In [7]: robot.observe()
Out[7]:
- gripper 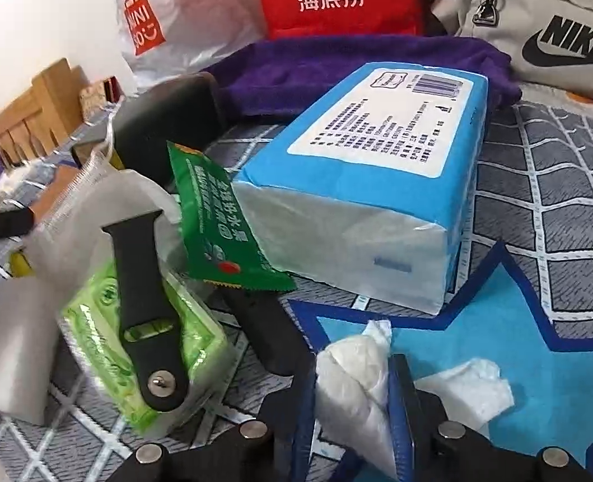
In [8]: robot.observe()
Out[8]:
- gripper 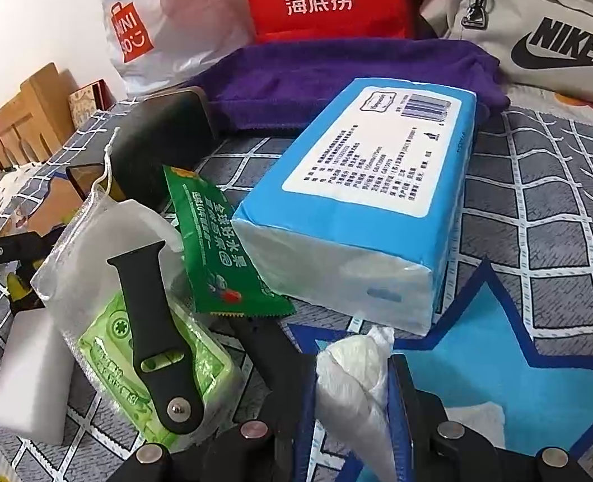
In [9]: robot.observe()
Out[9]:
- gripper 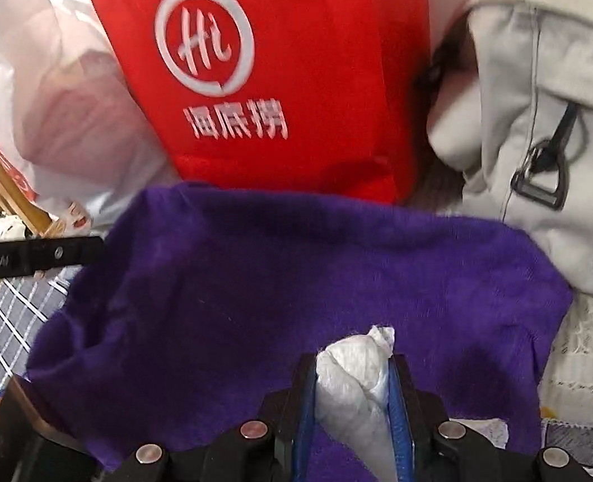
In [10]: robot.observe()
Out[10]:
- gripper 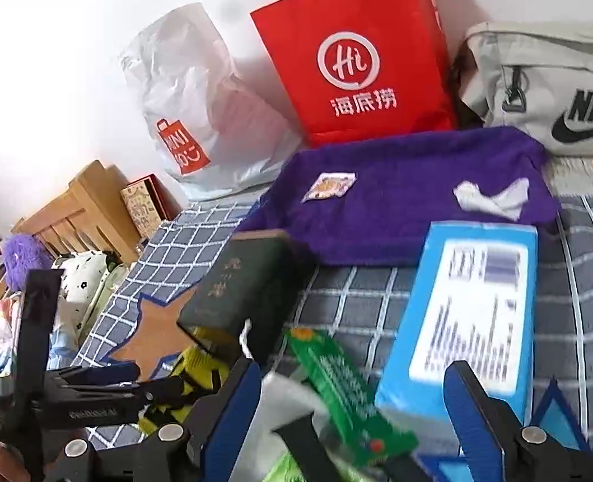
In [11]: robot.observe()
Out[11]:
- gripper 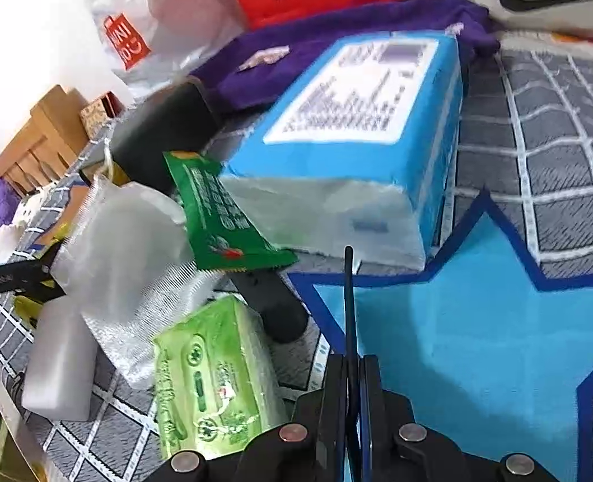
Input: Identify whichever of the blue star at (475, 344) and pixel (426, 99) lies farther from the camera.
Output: pixel (426, 99)
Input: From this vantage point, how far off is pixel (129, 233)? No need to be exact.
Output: 182 millimeters
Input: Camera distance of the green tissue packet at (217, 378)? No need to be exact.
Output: 125 millimeters
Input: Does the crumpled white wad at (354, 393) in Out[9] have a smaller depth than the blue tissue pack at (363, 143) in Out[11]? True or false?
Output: true
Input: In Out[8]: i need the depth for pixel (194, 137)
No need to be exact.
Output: 289 millimeters
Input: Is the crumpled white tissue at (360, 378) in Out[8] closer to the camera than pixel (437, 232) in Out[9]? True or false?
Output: true
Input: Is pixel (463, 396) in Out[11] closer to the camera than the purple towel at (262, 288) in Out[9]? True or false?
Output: true
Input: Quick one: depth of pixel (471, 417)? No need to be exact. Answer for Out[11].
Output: 98 millimeters
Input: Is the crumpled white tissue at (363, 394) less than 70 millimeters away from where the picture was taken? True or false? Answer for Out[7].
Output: false
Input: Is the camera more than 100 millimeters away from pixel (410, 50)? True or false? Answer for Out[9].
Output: true
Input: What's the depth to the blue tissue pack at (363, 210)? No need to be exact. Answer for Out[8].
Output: 133 millimeters
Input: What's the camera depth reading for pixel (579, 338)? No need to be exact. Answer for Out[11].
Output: 92 millimeters
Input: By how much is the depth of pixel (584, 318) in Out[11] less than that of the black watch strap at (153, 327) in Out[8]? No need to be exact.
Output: 48 millimeters
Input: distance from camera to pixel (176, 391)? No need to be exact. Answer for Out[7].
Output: 113 millimeters
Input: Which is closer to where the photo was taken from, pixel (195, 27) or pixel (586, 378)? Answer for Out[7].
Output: pixel (586, 378)
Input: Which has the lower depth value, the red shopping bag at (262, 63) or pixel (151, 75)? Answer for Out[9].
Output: the red shopping bag at (262, 63)
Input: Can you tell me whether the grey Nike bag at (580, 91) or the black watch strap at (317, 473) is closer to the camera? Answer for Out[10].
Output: the black watch strap
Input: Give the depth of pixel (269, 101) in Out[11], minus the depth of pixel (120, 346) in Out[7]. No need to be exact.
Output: 170 millimeters
